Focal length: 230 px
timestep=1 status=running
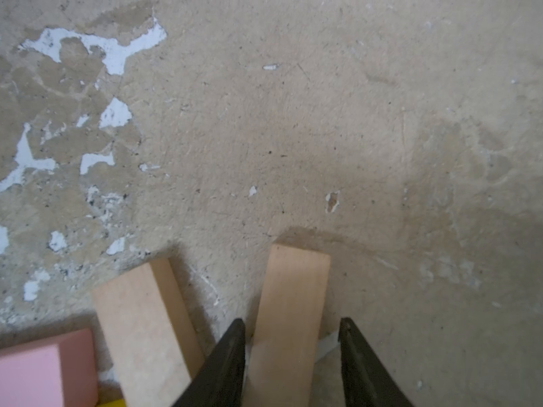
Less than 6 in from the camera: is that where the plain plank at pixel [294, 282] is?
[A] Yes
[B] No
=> A
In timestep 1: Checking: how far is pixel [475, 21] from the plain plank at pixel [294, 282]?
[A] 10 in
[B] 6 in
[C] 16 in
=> B
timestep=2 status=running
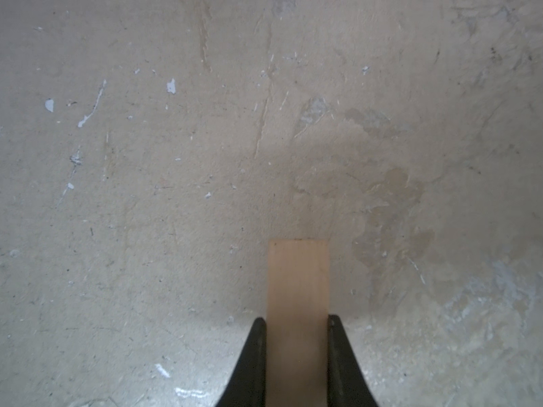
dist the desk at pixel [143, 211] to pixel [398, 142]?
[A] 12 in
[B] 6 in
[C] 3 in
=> B
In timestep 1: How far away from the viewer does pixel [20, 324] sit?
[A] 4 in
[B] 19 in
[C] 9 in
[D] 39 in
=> A
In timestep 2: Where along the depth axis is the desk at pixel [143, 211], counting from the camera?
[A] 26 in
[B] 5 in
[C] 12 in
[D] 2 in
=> B
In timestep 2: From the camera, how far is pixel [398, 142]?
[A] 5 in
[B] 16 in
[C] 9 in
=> A
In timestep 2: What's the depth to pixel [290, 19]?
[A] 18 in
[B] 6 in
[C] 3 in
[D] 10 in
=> B
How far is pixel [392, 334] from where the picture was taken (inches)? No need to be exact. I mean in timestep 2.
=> 5 in
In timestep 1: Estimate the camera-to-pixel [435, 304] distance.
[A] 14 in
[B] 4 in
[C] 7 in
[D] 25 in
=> B
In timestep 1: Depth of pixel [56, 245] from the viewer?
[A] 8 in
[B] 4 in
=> B
